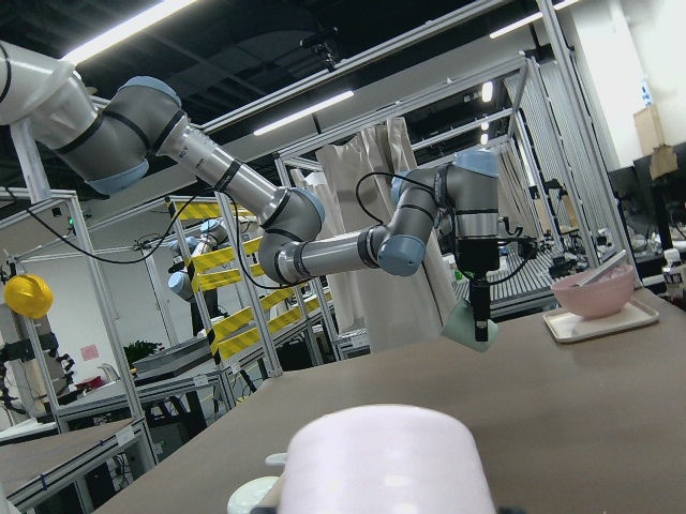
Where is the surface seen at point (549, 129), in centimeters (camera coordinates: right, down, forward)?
(82.0, -50.7, 198.3)

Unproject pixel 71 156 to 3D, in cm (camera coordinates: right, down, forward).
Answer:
(-51.1, -18.5, 92.6)

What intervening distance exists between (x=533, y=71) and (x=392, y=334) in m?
1.246

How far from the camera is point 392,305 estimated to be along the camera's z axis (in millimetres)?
2220

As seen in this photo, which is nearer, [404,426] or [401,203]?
[404,426]

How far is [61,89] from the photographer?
84.5 centimetres

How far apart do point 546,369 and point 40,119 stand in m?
1.045

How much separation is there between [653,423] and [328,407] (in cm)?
71.6

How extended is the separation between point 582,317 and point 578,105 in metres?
0.611

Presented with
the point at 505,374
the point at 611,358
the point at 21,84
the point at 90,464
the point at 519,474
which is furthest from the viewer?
the point at 90,464

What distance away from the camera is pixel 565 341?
112.5 centimetres

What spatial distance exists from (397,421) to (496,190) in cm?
74.6

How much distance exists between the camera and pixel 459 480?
0.181 m

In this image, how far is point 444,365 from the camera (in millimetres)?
1252

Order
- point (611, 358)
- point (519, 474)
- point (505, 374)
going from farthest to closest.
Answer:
1. point (505, 374)
2. point (611, 358)
3. point (519, 474)

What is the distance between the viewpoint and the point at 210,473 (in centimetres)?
99.8

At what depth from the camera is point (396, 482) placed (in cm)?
17.0

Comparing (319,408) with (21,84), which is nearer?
(21,84)

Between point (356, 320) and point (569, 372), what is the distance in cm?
167.0

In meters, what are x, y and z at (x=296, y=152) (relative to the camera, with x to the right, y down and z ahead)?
(-0.225, -0.484, 2.330)

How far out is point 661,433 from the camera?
0.634m

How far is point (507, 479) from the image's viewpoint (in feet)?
2.104

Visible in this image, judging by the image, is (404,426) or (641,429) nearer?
(404,426)
